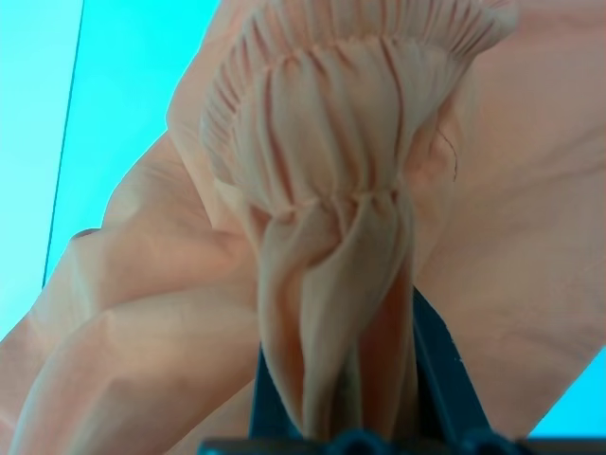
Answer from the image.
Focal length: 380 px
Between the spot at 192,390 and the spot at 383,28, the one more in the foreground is the spot at 383,28.
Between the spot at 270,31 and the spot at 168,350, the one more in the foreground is the spot at 270,31.
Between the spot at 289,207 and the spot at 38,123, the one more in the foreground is the spot at 289,207.
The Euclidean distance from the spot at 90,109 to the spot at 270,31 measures 242mm.
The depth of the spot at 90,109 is 256mm.
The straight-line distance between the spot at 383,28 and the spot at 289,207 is 35mm.
